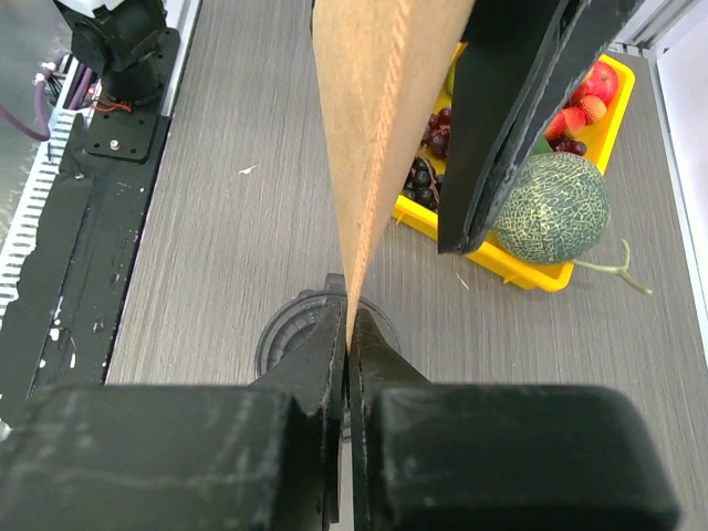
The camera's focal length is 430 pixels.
How far does the hand need to go straight ahead to be even with the melon at 554,216?
21.7 cm along the approach axis.
My fingers vs the melon at 554,216: how far apart, left to right?
19.1 cm to the right to line up with the melon at 554,216.
